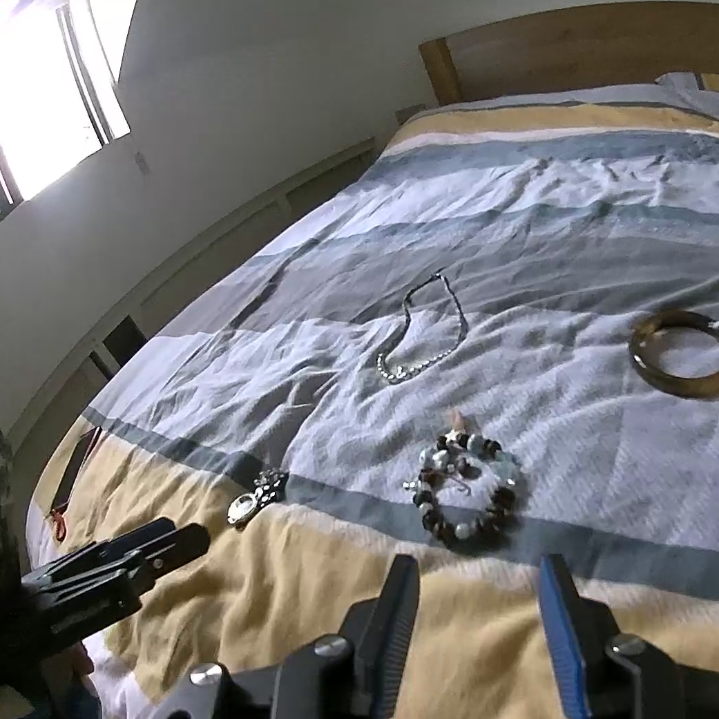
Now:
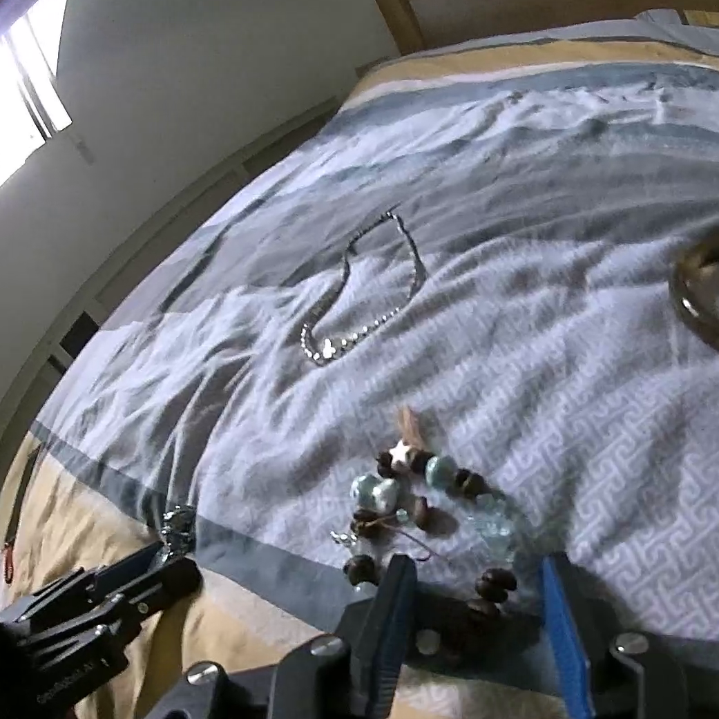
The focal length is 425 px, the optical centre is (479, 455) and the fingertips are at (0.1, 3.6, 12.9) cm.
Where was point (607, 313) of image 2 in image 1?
[585, 361]
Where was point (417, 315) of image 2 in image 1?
[463, 356]
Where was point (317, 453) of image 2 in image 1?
[395, 437]
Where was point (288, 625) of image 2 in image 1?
[374, 535]
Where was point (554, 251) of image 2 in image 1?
[557, 319]
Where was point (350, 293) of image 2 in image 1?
[413, 336]
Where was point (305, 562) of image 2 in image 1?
[383, 502]
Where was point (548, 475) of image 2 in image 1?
[539, 448]
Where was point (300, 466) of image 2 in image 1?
[383, 444]
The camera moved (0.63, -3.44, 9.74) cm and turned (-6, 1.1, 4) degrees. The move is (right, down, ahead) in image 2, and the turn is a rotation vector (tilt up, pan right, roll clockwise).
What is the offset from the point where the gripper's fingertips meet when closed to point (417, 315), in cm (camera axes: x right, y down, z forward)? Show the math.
Same point in image 1: (463, 356)
Lens distortion: small
With the camera's turn undone = (463, 356) rotated by (6, -1.1, -4) degrees = (446, 309)
Disparity in x = 446 − 417 = 29 px
Pixels from centre = 446 − 479 = -33 px
Depth = (focal length × move right − pixels from centre × move ahead) / disparity = (425 × 0.63 − (-33) × 9.74) / 29 = (267.75 − (-321.42)) / 29 = 589.17 / 29 = 20.3 cm
Right of the camera ≈ -3.1 cm
Down from the camera ≈ -7.0 cm
Offset = (right, down, depth) − fingertips = (-3.1, -7.0, 20.3) − (0.1, 3.6, 12.9) = (-3.2, -10.6, 7.4) cm
Between the fingers? no
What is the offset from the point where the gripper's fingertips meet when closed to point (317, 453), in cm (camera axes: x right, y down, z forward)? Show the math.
Same point in image 1: (395, 437)
Lens distortion: too large to triangulate
Estimated depth ≈ 16.6 cm
Right of the camera ≈ -6.7 cm
Down from the camera ≈ -0.1 cm
Offset = (right, down, depth) − fingertips = (-6.7, -0.1, 16.6) − (0.1, 3.6, 12.9) = (-6.8, -3.7, 3.7) cm
Between the fingers? no
